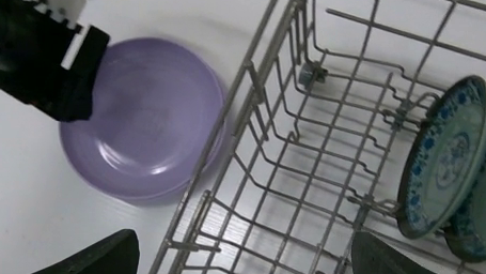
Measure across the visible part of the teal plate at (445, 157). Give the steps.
Real size ≈ 14.7 cm
Opposite edges: (411, 238), (480, 77)
Size in the image = √((480 − 411)² + (238 − 77)²) = 175 px
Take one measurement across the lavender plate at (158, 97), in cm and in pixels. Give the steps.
Real size ≈ 19.7 cm
Opposite edges: (101, 191), (188, 50)
Size in the image = √((188 − 101)² + (191 − 50)²) = 166 px
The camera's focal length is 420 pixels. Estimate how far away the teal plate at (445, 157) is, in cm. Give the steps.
Distance = focal length × real size ÷ size in the image = 420 × 14.7 ÷ 175 = 35.3 cm
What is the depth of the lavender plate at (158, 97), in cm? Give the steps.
Distance = focal length × real size ÷ size in the image = 420 × 19.7 ÷ 166 = 49.8 cm
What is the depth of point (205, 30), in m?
0.542
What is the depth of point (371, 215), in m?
0.455
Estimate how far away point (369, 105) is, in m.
0.486
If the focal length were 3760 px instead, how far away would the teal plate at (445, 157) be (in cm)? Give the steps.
Distance = focal length × real size ÷ size in the image = 3760 × 14.7 ÷ 175 = 315.8 cm
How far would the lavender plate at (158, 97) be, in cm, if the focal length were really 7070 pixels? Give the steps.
Distance = focal length × real size ÷ size in the image = 7070 × 19.7 ÷ 166 = 839.0 cm
